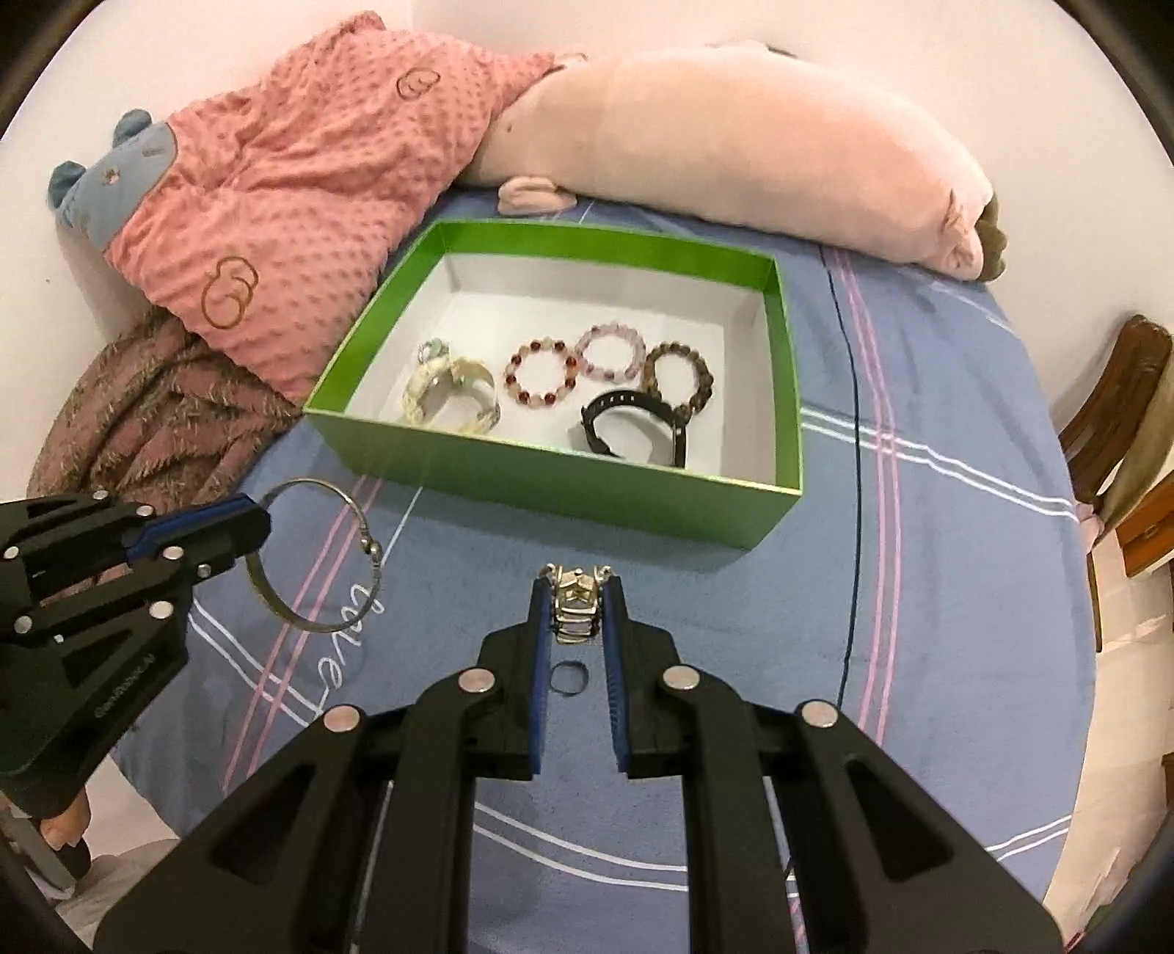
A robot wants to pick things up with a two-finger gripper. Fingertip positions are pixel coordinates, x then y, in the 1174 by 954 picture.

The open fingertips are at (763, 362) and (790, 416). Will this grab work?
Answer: No

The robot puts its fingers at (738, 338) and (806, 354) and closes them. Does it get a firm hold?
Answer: Yes

